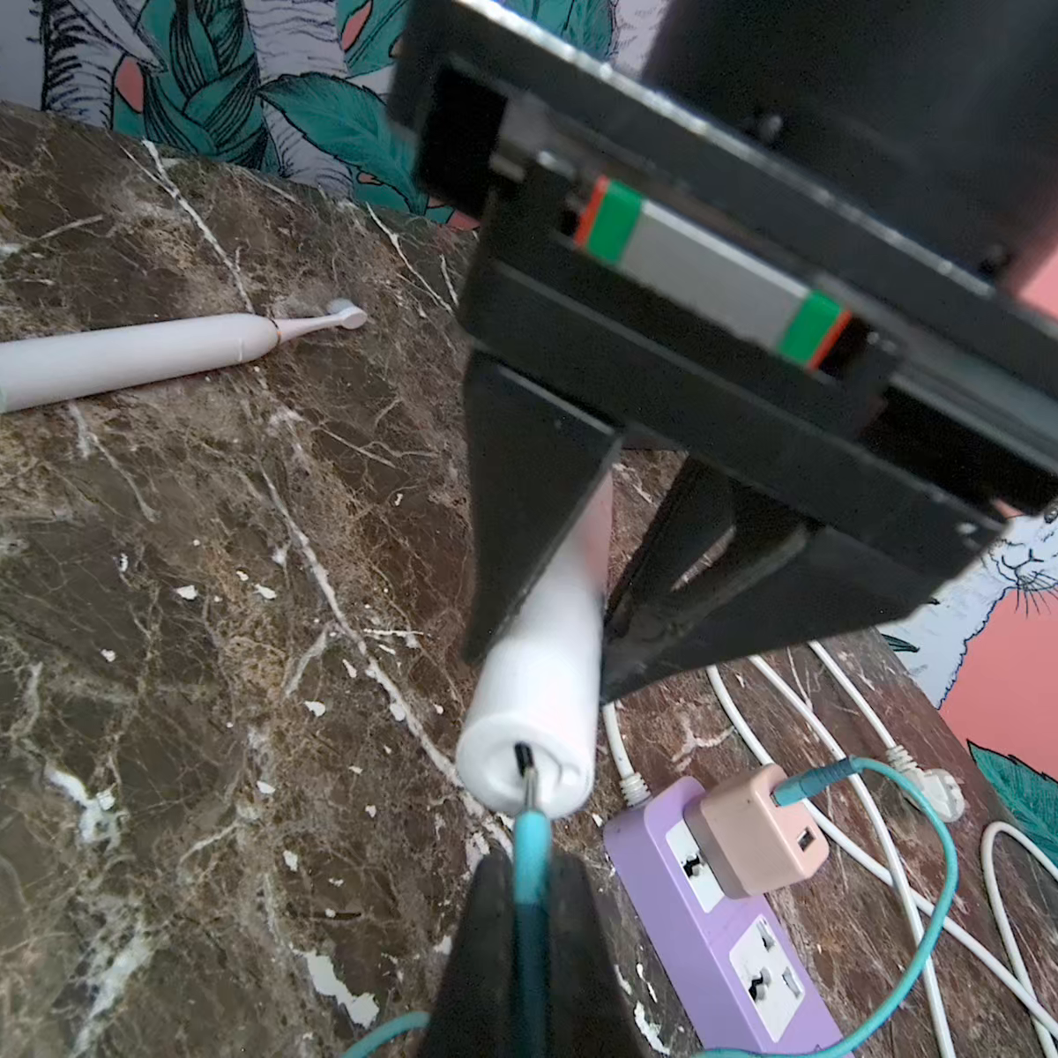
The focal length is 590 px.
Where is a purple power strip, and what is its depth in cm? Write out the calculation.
Position in the image: (737, 935)
Edges: (661, 961), (767, 904)
Size in the image = sqrt((767 - 661)^2 + (961 - 904)^2) = 120 px
Real size ≈ 5.6 cm
Distance = focal length * real size / size in the image = 590 * 5.6 / 120 = 27.5 cm
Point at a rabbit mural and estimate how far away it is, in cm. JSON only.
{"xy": [1038, 548], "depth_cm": 52.5}
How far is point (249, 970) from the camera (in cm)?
19.1
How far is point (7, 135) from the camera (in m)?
0.330
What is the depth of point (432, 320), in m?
0.458
